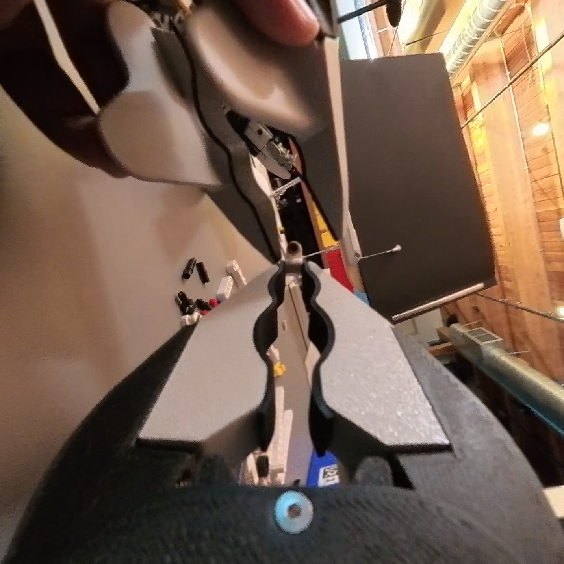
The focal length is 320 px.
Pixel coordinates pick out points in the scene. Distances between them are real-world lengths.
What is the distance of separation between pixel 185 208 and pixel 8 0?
6.88 inches

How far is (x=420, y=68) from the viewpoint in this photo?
1.937 ft

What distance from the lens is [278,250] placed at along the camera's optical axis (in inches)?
5.58

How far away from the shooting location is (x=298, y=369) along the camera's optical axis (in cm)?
50.8

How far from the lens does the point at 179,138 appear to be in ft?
0.386

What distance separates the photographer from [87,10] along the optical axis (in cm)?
10.5

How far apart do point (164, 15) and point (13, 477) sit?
0.157 metres

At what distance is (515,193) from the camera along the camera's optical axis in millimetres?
4013

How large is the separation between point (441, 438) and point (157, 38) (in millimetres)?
152

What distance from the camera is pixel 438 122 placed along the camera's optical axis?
597mm

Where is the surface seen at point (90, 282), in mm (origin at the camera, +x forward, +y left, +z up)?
(136, 79, -1)

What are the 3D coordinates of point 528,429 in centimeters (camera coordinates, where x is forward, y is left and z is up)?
(474.5, -389.0, -233.8)

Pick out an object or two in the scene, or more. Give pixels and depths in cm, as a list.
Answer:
- small tan pin (293, 254): 13.6 cm

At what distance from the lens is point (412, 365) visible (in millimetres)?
79

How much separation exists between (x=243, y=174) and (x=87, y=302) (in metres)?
0.082
